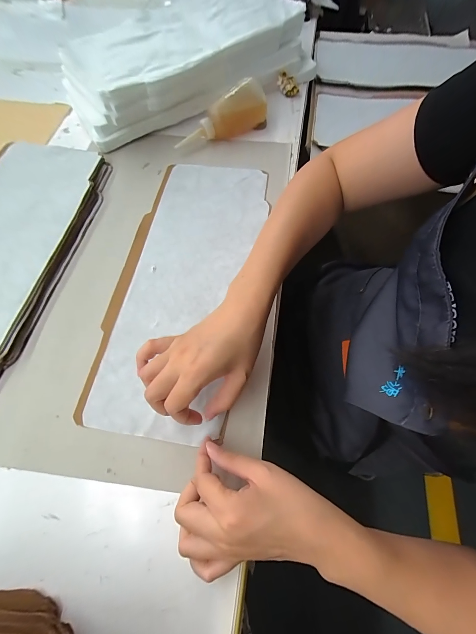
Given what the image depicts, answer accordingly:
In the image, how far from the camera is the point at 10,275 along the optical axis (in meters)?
0.375

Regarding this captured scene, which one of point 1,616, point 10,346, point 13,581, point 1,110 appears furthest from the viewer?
point 1,110

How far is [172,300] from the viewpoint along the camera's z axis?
1.208 ft

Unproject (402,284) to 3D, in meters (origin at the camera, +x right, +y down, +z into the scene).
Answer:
(0.173, -0.034, 0.275)

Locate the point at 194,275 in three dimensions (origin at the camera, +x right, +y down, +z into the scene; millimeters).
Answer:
(-59, -57, 382)

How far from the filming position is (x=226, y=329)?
0.831 ft

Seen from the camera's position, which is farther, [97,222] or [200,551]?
[97,222]

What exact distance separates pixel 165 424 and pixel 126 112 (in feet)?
1.570

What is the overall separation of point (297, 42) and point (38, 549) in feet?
2.928

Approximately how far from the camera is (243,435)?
0.287 metres

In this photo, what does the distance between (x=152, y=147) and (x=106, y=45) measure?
0.161 m

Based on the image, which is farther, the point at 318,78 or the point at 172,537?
the point at 318,78

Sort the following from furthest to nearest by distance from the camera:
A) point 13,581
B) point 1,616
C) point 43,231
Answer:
point 43,231
point 13,581
point 1,616

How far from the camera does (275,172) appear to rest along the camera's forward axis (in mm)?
458

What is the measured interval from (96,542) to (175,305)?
26.0 cm

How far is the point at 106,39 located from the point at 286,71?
0.323m

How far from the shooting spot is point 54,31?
2.362 feet

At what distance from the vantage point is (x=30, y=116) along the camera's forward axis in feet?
1.836

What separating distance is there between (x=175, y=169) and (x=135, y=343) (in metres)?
0.310

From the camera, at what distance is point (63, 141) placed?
522 millimetres

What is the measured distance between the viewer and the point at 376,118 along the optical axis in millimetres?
569

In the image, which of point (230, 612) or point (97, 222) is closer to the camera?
point (230, 612)

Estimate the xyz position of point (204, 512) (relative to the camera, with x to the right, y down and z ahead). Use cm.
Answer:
(-2.7, 16.6, 22.4)
